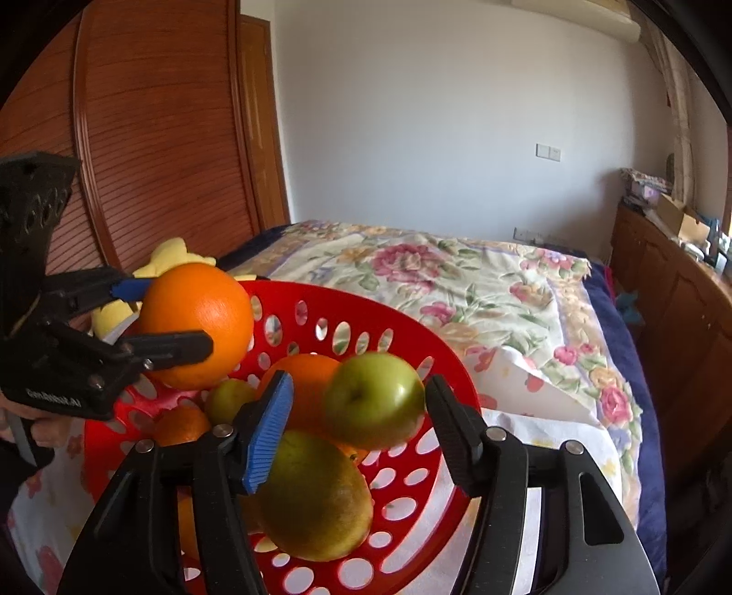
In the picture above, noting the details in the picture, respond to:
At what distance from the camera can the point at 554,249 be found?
1521 millimetres

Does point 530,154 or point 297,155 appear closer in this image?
point 530,154

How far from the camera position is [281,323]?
0.771 feet

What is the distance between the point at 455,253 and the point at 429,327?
452mm

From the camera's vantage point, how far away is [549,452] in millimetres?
61

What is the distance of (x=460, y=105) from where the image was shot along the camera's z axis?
4.416 ft

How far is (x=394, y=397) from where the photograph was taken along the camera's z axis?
0.10 metres

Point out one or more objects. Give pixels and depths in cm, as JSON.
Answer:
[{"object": "blurred green apple", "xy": [373, 401], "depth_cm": 9.9}, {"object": "yellow-green pear-like fruit", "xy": [316, 499], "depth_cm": 9.4}]

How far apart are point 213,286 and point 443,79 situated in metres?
1.87

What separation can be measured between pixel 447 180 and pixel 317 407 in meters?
1.85

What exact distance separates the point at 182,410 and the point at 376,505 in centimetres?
13.9

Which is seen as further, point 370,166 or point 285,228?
point 370,166

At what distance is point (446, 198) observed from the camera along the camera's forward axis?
5.726ft

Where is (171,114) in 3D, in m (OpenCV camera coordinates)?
(-0.645, -0.651, 0.644)

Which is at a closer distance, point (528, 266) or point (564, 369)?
point (564, 369)

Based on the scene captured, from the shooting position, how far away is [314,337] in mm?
231

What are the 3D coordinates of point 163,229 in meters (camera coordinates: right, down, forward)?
(-0.671, -0.252, 0.773)

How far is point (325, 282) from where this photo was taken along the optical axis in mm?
930
